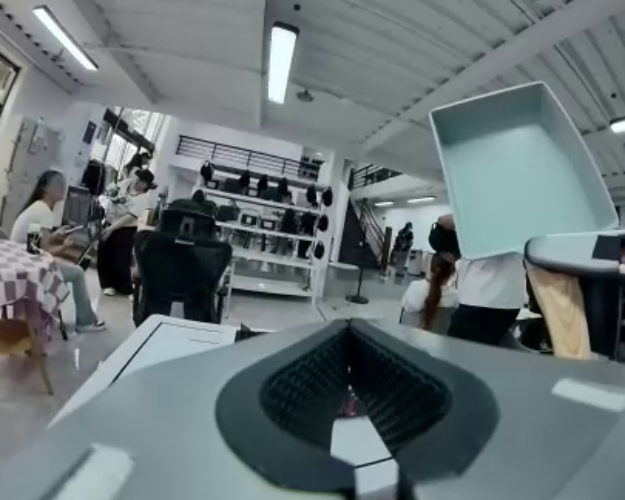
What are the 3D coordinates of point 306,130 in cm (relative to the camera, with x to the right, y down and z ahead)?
(-16.0, -212.4, 382.5)

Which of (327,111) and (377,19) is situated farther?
(327,111)

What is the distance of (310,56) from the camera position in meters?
1.903

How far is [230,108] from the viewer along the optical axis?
3.402m

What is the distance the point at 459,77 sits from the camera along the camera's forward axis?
158.7 cm

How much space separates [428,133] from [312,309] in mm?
3237

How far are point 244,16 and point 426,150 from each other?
11.557ft

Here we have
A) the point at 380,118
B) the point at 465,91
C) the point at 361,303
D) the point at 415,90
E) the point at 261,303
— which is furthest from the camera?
the point at 361,303

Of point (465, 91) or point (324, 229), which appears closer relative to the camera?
point (465, 91)

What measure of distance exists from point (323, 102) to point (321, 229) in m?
1.875

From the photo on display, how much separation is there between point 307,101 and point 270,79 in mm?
470

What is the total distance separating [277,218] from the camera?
3637 mm

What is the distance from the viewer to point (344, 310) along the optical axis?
364.2cm

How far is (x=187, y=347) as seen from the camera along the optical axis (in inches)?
25.17

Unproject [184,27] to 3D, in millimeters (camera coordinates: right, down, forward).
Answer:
(-1402, -2111, 1581)

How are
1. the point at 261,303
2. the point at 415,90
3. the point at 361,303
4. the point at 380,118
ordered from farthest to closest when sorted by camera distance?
the point at 361,303 → the point at 261,303 → the point at 380,118 → the point at 415,90

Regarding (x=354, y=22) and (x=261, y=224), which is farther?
(x=261, y=224)

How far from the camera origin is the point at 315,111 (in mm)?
3147

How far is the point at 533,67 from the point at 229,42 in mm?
3026

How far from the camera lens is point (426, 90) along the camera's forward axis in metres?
2.010

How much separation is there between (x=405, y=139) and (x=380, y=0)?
2.574 metres

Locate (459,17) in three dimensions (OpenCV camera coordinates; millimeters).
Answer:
(1052, -1729, 989)

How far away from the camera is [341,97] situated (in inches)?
89.46
